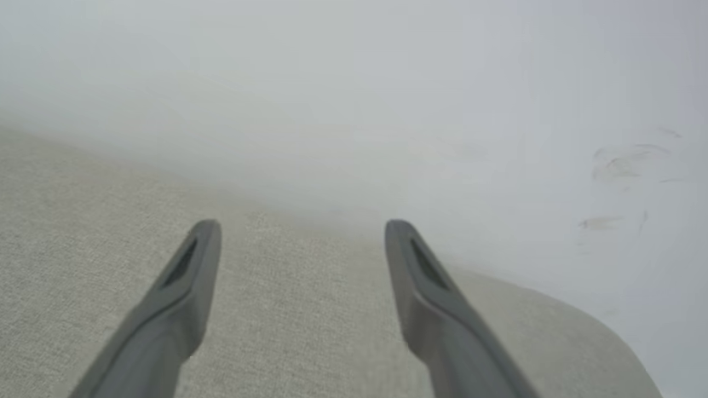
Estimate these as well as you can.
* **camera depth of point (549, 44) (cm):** 51
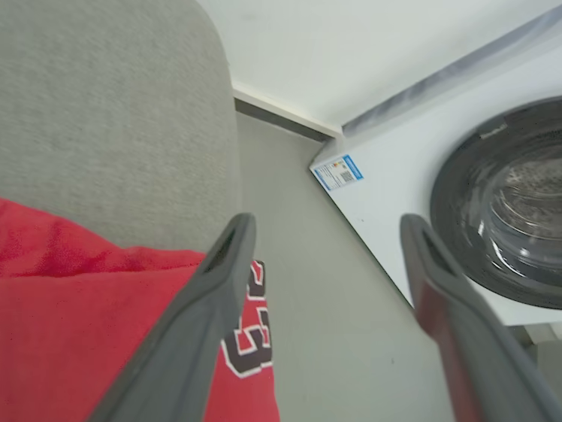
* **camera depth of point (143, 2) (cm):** 28
